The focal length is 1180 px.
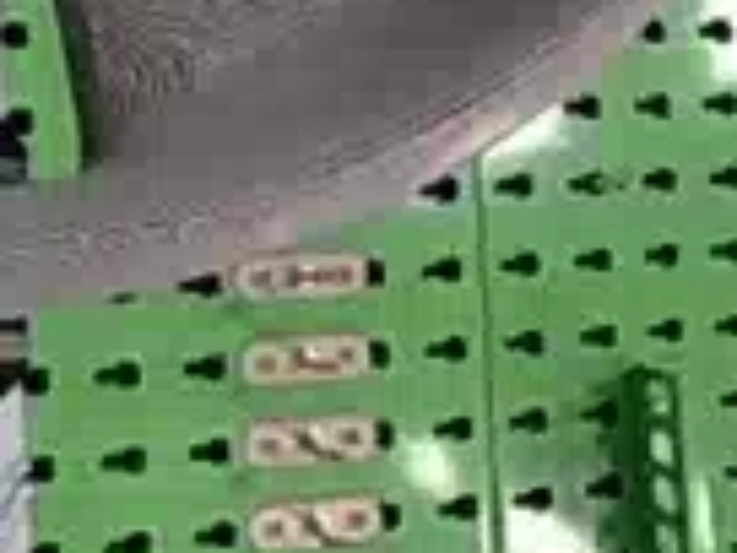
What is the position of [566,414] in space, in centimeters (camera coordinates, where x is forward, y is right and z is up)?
(73.8, 12.6, -8.8)

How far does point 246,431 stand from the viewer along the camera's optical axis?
70.2cm

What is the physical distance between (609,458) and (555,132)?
21.1cm

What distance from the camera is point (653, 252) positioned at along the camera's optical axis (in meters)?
0.758

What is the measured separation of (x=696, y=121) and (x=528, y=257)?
145 millimetres

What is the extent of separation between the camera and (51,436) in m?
0.685

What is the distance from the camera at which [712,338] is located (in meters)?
0.755

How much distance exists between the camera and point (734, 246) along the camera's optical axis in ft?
2.504

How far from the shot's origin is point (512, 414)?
0.732 m

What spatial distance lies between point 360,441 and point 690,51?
33.2 centimetres

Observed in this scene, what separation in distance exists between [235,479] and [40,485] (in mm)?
108

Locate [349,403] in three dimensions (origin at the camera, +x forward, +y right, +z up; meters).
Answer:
(0.714, -0.010, -0.077)

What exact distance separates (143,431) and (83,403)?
0.037 meters

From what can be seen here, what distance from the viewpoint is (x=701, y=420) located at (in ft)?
2.270

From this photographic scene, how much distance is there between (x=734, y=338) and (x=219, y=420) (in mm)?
336

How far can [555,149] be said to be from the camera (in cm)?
73.6

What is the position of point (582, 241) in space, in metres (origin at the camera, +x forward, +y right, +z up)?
(0.739, 0.137, 0.022)

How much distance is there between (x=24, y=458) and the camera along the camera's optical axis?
67.3cm
